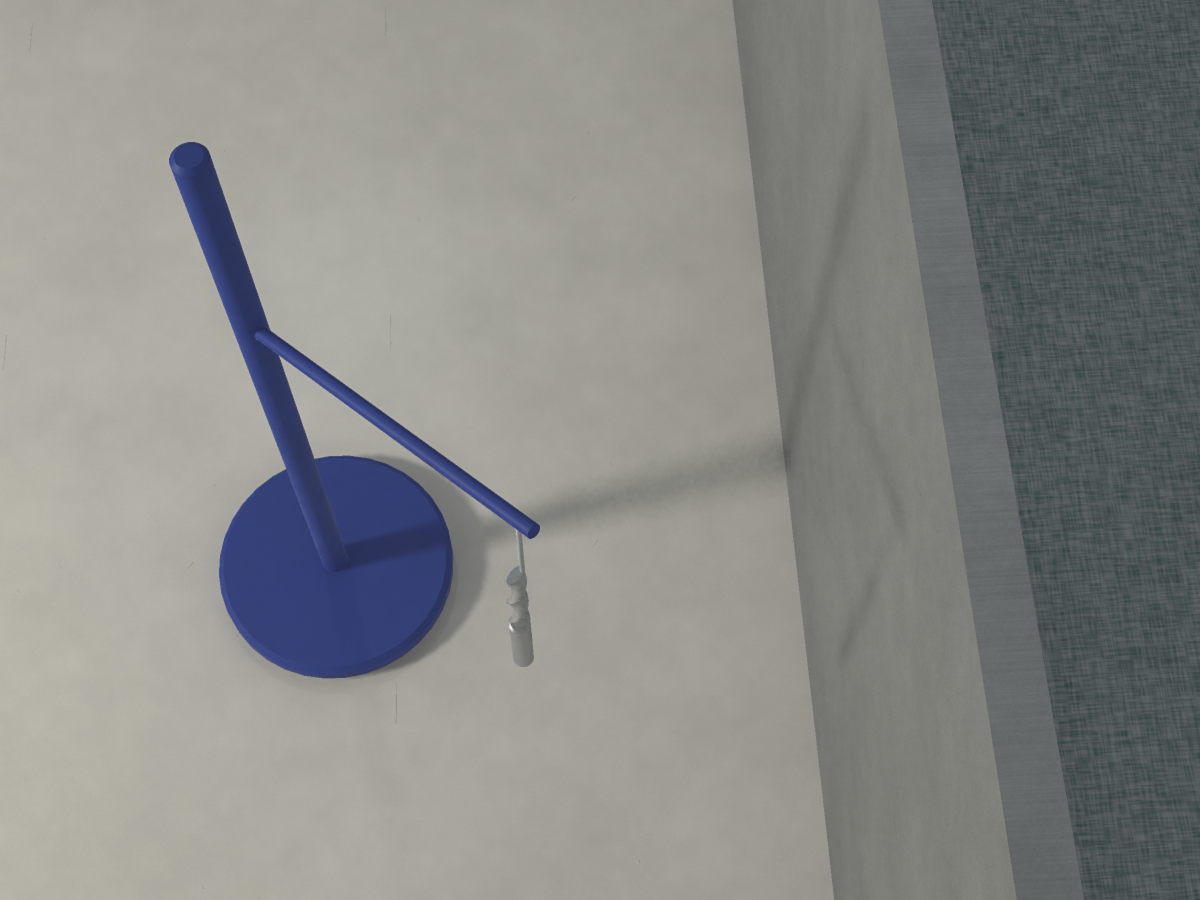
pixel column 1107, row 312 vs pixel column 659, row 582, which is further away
pixel column 1107, row 312
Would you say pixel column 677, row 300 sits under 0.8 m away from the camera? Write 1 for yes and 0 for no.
0
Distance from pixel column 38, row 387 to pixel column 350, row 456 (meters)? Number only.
0.187
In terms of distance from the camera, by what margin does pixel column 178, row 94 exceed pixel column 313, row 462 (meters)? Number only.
0.259
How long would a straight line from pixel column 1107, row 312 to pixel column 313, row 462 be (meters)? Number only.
1.162
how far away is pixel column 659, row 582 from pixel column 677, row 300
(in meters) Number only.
0.174
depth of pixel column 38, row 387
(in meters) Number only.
1.014
